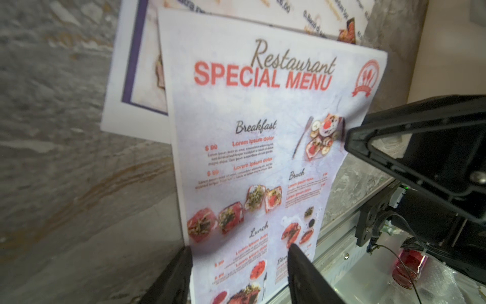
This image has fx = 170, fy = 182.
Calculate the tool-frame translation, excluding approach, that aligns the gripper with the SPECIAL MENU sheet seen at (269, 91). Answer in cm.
The gripper should go 1.6 cm to the right and 7.6 cm up.
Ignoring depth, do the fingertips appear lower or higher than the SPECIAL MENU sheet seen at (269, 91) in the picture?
In the picture, the fingertips appear lower than the SPECIAL MENU sheet seen at (269, 91).
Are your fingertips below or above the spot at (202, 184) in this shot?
In the shot, the fingertips are below the spot at (202, 184).
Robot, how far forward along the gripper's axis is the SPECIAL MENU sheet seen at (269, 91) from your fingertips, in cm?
That'd be 3.2 cm.
